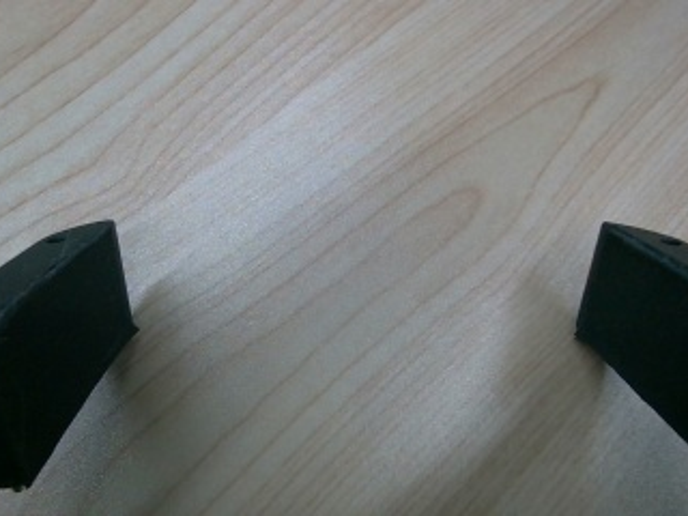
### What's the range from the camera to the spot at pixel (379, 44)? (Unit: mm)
129 mm.

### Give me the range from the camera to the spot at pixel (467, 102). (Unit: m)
0.123 m.

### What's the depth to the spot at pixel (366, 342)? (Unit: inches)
3.9 in.

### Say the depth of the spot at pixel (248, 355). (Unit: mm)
97 mm.

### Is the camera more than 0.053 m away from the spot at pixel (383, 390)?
Yes.

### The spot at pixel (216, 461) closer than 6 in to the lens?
Yes.

